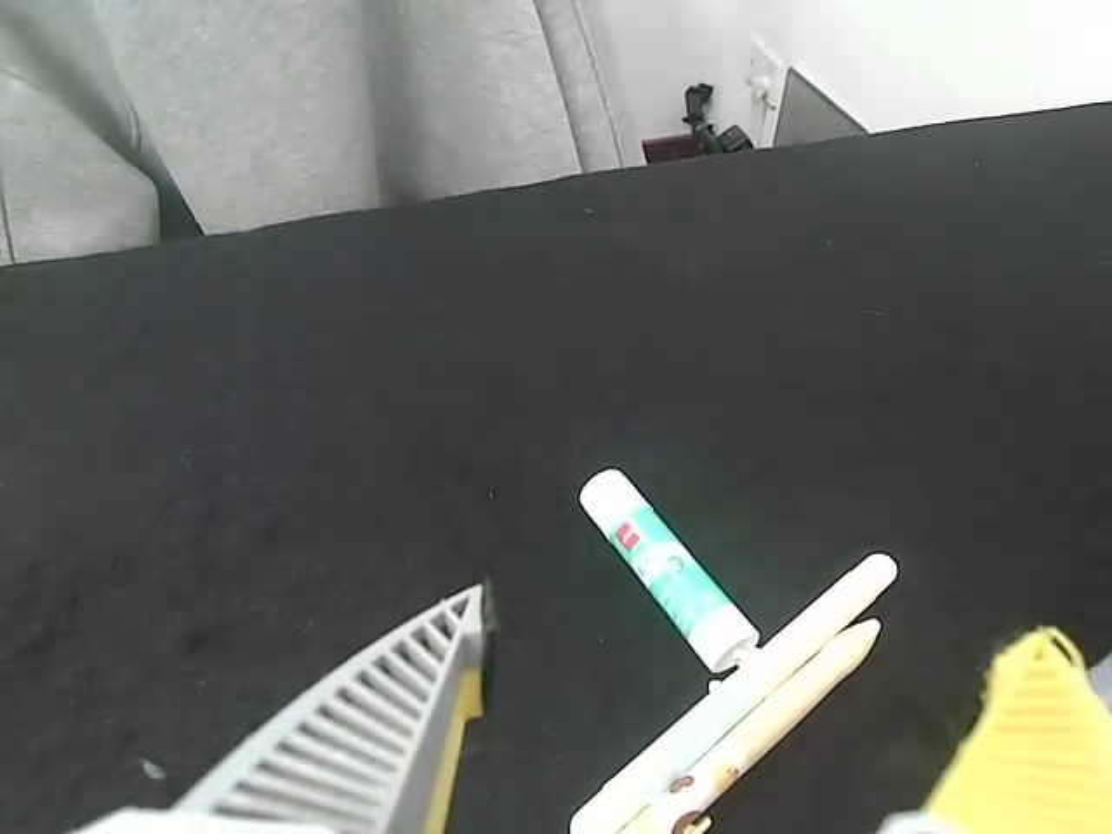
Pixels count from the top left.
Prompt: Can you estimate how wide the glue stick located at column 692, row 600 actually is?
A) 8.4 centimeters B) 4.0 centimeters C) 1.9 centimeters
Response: C

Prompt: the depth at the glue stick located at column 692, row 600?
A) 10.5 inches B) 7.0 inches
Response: A

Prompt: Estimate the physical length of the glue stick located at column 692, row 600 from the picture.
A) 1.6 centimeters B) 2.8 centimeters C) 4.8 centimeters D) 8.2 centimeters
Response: D

